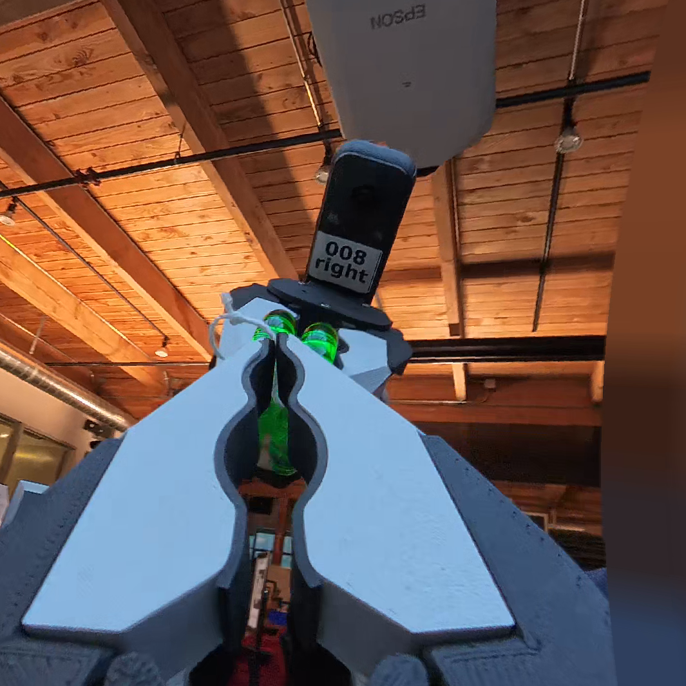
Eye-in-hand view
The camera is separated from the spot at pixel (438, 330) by 4.9 m.
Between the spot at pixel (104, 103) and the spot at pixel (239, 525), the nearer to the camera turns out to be the spot at pixel (239, 525).
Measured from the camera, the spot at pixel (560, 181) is 3.3 m away.
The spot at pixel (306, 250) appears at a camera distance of 4.0 m.
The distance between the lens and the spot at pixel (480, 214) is 3.6 m.
